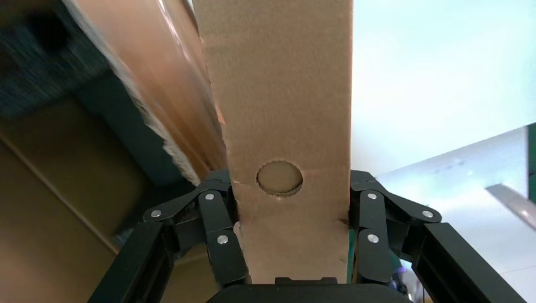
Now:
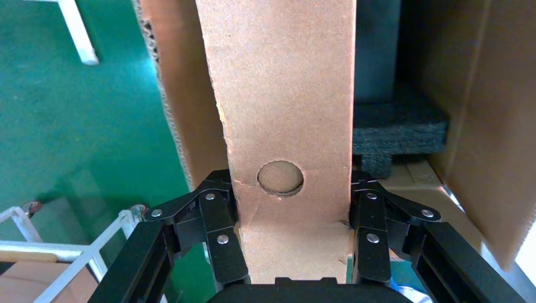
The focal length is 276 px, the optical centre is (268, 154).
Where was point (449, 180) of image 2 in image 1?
hidden
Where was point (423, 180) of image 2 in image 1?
hidden
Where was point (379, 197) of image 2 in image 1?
on the gripper
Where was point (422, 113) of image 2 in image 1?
hidden
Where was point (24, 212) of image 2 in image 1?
out of view
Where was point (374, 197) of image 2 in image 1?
on the gripper
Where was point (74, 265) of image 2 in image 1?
out of view
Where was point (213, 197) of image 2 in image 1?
on the gripper
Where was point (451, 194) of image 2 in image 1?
hidden
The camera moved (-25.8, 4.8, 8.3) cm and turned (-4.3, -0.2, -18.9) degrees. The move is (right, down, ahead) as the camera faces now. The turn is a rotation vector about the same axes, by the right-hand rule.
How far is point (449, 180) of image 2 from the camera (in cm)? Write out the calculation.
In image 1: hidden, so can't triangulate
Depth ≈ 36.0 cm
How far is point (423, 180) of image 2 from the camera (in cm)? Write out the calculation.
In image 1: hidden, so can't triangulate
Depth ≈ 39.8 cm
